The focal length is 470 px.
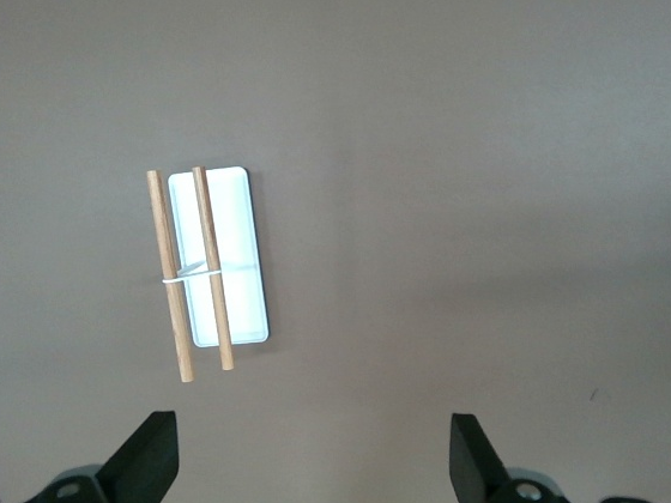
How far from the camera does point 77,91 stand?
62.7 centimetres

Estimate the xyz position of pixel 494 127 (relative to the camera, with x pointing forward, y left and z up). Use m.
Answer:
(0.604, -0.206, 0.161)

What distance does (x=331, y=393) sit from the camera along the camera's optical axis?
2.151ft

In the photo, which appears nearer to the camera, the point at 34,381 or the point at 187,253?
the point at 187,253

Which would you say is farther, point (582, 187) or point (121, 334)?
point (121, 334)

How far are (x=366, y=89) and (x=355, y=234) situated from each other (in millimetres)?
189

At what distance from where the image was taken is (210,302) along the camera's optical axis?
0.639 metres

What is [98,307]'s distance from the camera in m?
0.659

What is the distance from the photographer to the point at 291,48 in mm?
606

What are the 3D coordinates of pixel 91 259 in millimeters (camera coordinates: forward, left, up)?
(651, 341, -11)

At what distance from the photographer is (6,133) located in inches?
25.10

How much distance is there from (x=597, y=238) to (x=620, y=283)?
7.0cm

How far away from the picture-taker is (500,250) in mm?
621

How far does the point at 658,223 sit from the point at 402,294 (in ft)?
1.157

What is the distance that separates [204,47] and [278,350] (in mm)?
417

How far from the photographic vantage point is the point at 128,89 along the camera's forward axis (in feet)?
2.043

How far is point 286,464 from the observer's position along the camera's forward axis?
67.1 cm

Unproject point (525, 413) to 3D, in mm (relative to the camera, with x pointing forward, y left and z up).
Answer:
(645, -270, -230)

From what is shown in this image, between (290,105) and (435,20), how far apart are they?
0.213 metres

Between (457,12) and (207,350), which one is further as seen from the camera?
(207,350)

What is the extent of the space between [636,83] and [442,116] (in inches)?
9.82
